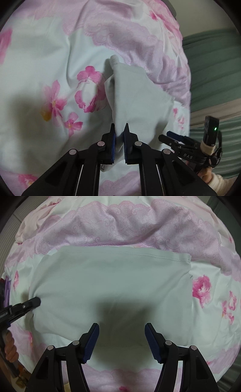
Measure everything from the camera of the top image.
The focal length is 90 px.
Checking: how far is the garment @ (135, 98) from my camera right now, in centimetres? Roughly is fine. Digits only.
17
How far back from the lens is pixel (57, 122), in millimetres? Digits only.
98
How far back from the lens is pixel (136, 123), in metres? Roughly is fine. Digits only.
0.18
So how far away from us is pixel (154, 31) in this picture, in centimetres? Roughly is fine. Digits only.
17
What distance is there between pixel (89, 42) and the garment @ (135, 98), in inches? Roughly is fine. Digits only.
5
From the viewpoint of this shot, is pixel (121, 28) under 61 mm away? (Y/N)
N
